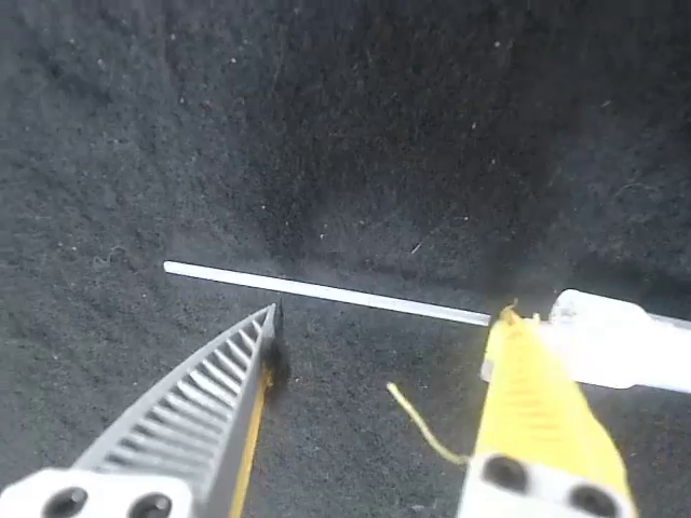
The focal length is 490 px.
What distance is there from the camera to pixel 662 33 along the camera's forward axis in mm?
113

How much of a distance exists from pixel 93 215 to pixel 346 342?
0.09m

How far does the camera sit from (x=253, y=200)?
0.15 meters

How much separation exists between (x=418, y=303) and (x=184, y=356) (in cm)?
8.7

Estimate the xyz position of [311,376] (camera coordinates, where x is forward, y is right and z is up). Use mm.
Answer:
(171, -8, -43)

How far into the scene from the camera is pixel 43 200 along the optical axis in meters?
0.16

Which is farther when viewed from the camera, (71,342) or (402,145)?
(71,342)

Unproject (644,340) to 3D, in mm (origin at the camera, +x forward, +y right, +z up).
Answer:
(139, 87, -25)

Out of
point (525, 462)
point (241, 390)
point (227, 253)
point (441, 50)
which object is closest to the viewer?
point (525, 462)

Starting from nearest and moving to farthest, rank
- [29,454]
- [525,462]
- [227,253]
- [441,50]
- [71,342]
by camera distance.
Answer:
1. [525,462]
2. [441,50]
3. [227,253]
4. [71,342]
5. [29,454]

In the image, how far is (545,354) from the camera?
0.364ft

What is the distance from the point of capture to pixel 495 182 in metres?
0.13

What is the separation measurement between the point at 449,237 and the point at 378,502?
0.364ft

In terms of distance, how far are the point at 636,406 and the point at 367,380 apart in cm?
8.5

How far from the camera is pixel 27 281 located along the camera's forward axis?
0.583 ft

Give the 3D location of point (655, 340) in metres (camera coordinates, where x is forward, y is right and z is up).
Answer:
(0.139, 0.091, -0.025)

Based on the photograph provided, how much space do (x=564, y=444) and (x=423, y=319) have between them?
7.0 cm

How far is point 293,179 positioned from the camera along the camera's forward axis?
0.471 feet

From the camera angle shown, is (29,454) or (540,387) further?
(29,454)

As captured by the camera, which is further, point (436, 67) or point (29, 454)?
point (29, 454)

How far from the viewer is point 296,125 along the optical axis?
0.451ft

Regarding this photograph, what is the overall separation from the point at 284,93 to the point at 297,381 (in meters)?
0.10

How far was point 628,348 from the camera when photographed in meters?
0.14
